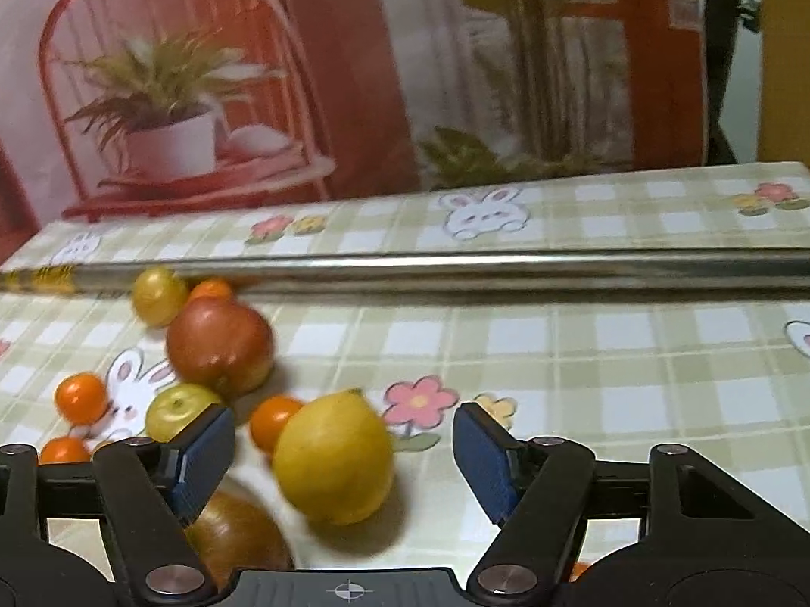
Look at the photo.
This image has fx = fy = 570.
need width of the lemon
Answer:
roughly 56 mm
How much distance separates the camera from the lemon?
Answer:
Approximately 232 mm.
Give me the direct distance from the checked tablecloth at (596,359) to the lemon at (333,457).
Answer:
Roughly 166 mm.
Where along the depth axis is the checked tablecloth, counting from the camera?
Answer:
Around 298 mm.
